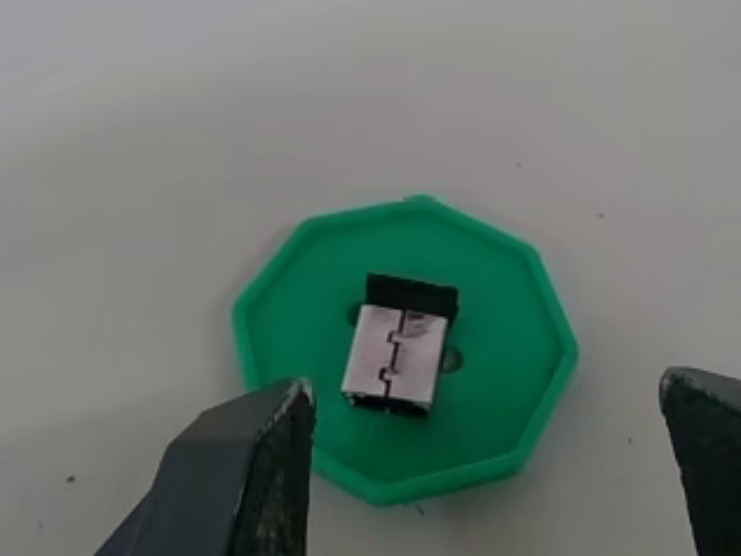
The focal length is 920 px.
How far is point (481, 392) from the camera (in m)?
0.129
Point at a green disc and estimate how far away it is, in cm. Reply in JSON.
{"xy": [291, 317], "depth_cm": 13.5}
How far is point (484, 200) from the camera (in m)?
0.152
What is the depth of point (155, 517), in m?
0.068
